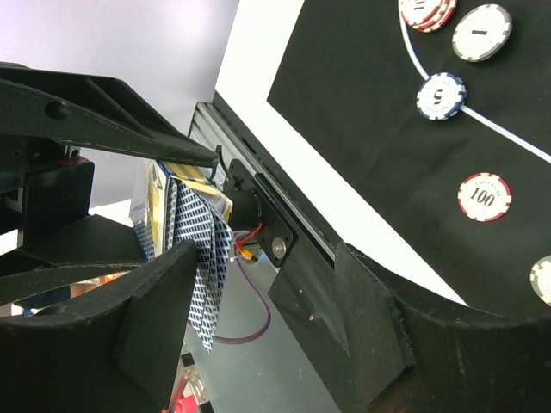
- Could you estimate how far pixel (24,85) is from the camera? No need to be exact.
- I'd estimate 147 millimeters.
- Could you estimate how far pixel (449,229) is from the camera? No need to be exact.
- I'd estimate 302 millimeters.
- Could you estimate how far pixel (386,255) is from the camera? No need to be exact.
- I'd estimate 358 millimeters.
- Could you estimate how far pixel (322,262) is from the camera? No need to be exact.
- I'd estimate 435 millimeters.
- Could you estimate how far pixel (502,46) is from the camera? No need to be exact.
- I'd estimate 262 millimeters.
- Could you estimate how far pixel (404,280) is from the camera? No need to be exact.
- I'd estimate 99 millimeters.
